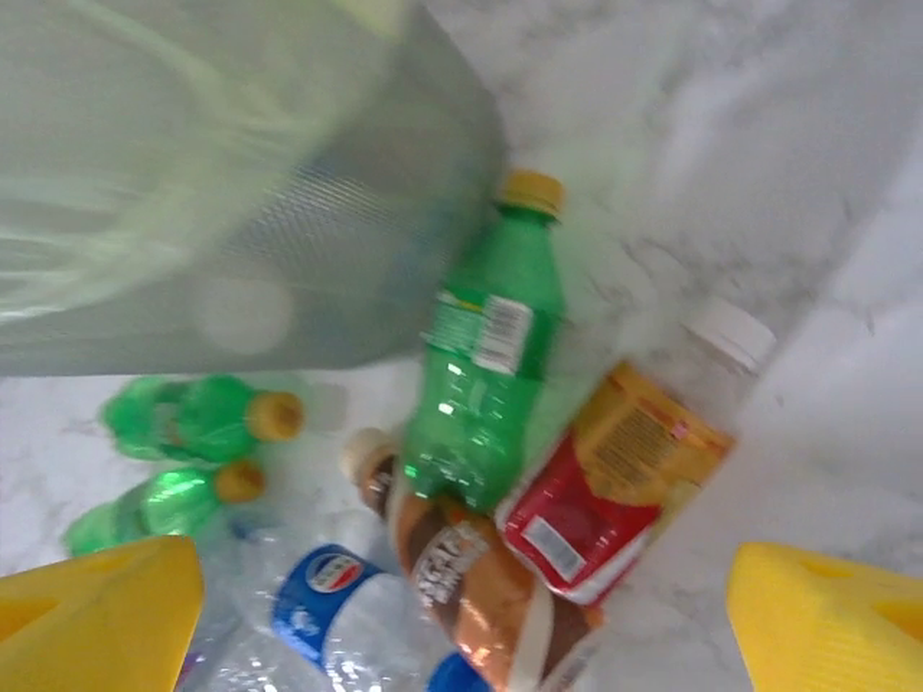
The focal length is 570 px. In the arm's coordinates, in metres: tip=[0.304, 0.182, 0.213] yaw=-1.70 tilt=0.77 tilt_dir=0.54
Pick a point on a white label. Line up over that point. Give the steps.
White label: pixel (499, 332)
Going straight down, the gripper lands at: (660, 494)
Offset right in the image: about -0.063 m
Offset up in the image: about 0.067 m
Image right, in the arm's axes = (cos(yaw), sin(yaw)) = (cos(-1.70), sin(-1.70)) = (-0.129, -0.992)
Image up, in the arm's axes = (-sin(yaw), cos(yaw)) = (0.992, -0.129)
Move = offset right * image right + offset up * image up = -0.063 * (-0.129, -0.992) + 0.067 * (0.992, -0.129) = (0.075, 0.054) m
New position = tip + move = (0.304, 0.182) + (0.075, 0.054) = (0.379, 0.236) m
Distance to move = sqrt(0.075^2 + 0.054^2) = 0.092 m
Lined up already (within 0.02 m)? 0.092 >= 0.02, so no
